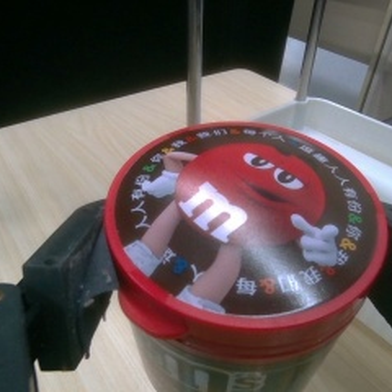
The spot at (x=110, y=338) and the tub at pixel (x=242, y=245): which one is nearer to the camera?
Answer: tub at pixel (x=242, y=245)
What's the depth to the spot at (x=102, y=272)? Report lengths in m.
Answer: 0.077
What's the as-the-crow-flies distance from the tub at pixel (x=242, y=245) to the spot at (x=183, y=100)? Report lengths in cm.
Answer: 52.8
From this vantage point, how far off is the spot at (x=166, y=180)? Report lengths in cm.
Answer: 8.9
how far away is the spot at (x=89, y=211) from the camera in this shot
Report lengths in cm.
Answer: 8.8
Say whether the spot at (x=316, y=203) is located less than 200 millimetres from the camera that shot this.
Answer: yep
